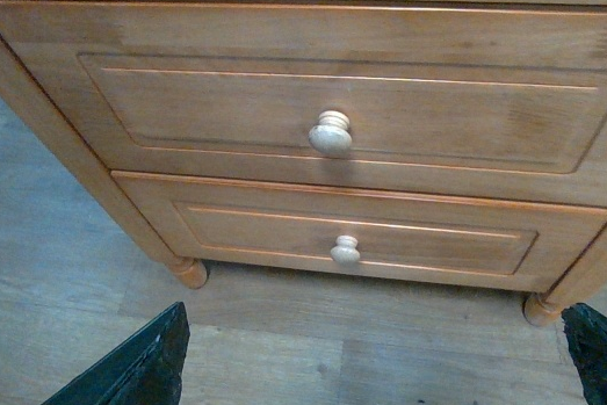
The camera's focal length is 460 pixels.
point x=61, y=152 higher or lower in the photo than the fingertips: Higher.
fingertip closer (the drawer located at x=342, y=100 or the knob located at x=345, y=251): The drawer.
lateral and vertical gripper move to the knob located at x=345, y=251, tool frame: 0.1 inches to the right and 5.8 inches down.
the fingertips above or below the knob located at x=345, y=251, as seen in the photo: Below.
